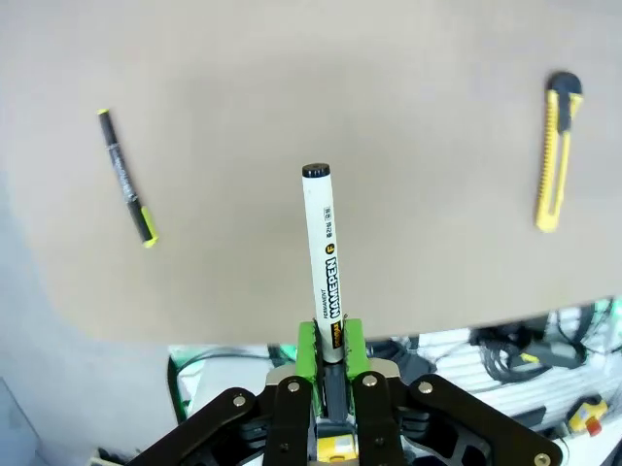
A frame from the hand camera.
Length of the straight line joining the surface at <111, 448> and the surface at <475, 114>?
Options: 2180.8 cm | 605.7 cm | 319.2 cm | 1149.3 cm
319.2 cm
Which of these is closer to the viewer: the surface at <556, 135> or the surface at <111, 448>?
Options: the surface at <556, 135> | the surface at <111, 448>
the surface at <556, 135>
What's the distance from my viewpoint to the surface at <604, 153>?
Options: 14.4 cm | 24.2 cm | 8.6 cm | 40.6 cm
24.2 cm
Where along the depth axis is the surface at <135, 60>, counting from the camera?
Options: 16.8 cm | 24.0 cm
24.0 cm
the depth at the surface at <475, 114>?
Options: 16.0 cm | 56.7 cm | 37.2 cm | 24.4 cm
24.4 cm
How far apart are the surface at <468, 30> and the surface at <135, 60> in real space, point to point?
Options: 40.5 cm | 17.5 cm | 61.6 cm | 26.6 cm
26.6 cm
